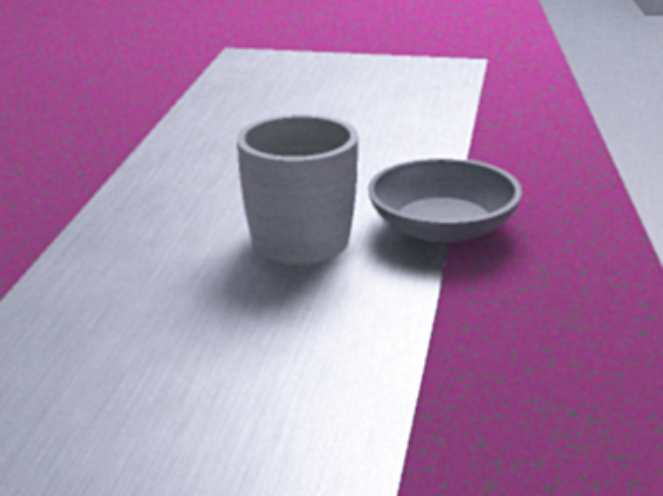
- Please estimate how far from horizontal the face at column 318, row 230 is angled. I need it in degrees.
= 83
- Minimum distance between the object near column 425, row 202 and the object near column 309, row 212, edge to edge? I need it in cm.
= 0.8
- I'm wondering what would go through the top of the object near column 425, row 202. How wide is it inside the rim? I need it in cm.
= 7.9
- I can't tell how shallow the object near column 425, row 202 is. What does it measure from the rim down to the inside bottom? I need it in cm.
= 1.9
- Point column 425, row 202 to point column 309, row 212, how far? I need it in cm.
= 9.6
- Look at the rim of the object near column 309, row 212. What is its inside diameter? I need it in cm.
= 5.7
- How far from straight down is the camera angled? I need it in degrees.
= 62
